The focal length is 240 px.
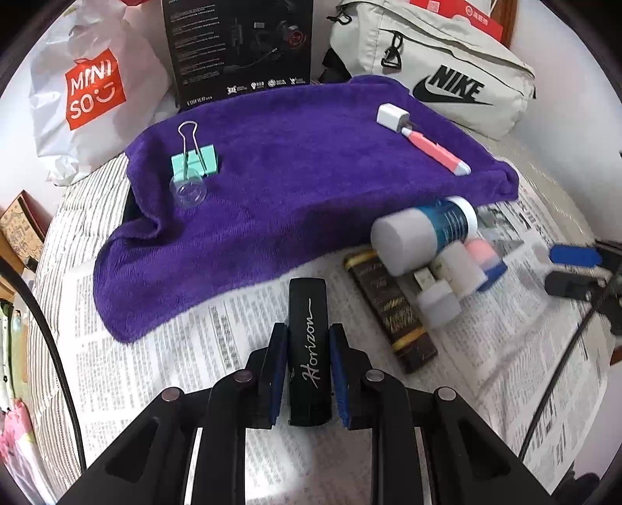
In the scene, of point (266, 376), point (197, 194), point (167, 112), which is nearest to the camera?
point (266, 376)

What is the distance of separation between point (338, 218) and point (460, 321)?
103 millimetres

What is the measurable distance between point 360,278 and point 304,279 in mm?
33

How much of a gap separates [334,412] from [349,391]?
0.043 metres

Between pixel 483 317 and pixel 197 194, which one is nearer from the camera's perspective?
pixel 483 317

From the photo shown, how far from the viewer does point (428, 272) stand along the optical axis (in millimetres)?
128

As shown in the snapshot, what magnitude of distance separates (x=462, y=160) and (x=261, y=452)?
1.018 feet

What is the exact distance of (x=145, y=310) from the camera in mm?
118

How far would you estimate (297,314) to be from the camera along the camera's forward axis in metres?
0.122

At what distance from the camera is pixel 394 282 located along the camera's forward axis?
0.133m

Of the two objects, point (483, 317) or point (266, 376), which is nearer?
point (266, 376)

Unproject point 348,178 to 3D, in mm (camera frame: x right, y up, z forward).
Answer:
(34, 75, 184)

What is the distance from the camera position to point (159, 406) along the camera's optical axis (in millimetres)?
57

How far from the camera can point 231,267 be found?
0.125 m

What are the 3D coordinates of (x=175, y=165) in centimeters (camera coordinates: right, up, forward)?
(-11.7, 9.3, 17.5)

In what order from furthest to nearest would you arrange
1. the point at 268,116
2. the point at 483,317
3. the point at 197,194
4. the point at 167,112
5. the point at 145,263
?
the point at 167,112
the point at 268,116
the point at 197,194
the point at 483,317
the point at 145,263

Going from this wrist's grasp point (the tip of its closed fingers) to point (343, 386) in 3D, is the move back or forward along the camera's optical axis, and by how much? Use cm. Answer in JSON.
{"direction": "back", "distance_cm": 5.1}

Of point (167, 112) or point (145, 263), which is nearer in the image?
point (145, 263)

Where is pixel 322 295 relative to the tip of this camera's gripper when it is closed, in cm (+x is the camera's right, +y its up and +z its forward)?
(0.8, 2.1, -0.2)

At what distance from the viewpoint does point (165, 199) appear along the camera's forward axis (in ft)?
0.529

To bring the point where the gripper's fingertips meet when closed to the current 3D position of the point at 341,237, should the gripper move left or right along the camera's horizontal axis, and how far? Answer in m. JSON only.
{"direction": "right", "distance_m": 0.021}

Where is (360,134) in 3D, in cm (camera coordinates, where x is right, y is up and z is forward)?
(5.8, 14.7, 22.4)

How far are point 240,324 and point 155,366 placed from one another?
0.062 meters

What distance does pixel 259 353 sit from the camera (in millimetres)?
97

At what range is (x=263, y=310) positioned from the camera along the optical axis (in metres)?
0.135

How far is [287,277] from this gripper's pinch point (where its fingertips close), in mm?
35

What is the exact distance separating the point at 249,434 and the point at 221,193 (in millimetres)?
166
